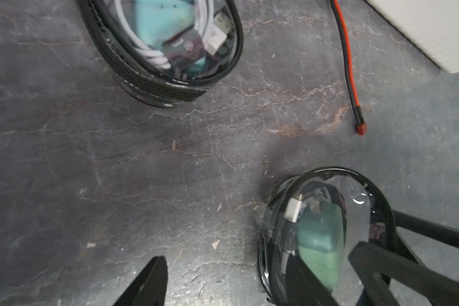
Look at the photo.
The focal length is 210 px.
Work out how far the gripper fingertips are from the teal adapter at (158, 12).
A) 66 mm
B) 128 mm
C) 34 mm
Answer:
B
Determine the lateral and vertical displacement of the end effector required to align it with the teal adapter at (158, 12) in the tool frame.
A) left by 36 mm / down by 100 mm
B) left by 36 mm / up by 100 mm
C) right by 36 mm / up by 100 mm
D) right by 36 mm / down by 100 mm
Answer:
B
